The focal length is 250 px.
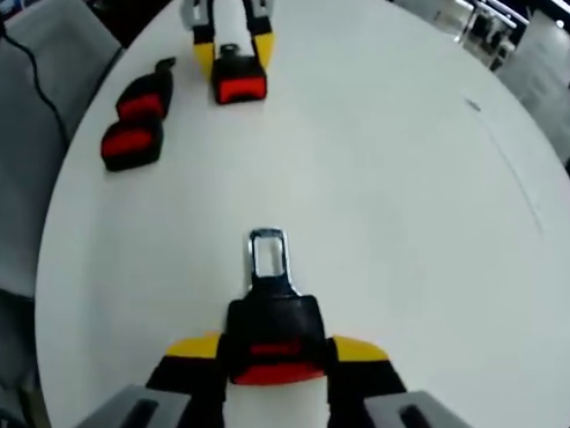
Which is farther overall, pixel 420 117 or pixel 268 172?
pixel 420 117

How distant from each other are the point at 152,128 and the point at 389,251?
0.200m

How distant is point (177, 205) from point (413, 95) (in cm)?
33.3

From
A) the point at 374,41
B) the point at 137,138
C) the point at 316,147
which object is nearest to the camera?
the point at 137,138

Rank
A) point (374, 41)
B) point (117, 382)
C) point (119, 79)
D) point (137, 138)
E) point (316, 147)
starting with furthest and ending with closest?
point (374, 41) > point (119, 79) > point (316, 147) > point (137, 138) > point (117, 382)

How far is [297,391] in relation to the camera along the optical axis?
0.374ft

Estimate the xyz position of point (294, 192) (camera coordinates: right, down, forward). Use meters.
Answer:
(0.007, -0.016, 0.177)

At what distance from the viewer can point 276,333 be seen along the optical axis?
10.9 cm

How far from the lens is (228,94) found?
20.6 cm

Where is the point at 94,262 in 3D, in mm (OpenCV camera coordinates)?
(-136, 32, 133)

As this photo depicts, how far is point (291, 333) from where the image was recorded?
0.357 ft

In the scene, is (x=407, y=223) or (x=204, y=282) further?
(x=407, y=223)

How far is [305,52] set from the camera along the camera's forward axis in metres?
0.304

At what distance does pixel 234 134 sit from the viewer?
0.200 meters

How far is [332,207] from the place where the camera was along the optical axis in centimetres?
17.5

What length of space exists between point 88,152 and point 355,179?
25.4 centimetres

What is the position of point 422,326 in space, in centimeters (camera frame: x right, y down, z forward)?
(9.9, 7.7, 13.9)

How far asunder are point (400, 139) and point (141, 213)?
0.248 metres

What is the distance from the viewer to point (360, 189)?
0.187 meters

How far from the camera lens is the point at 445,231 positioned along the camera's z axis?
17.9 cm

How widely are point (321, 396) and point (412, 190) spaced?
17.6cm

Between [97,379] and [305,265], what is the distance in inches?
6.44
